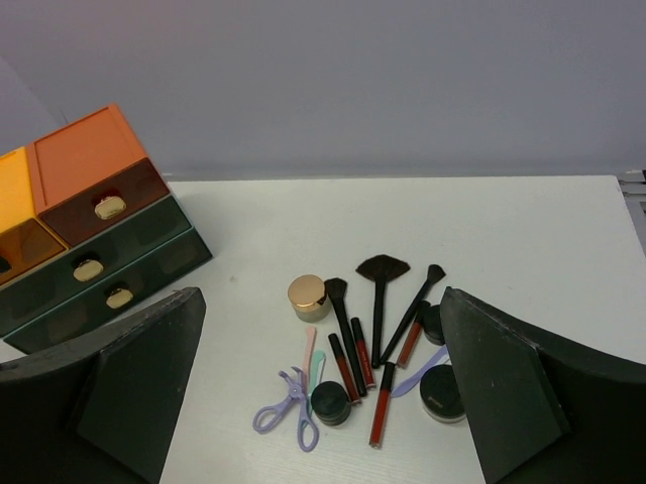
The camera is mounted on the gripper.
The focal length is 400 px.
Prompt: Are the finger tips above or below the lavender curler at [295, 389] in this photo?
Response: Above.

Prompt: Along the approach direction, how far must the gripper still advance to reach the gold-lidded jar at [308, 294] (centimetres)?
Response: 23.5cm.

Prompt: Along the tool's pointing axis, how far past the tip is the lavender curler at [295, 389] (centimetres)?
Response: 11.4cm.

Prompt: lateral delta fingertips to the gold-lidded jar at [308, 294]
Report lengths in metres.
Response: Left: 0.018m.

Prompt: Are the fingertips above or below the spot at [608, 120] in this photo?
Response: Below.

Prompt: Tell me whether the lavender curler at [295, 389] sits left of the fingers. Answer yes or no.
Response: Yes.

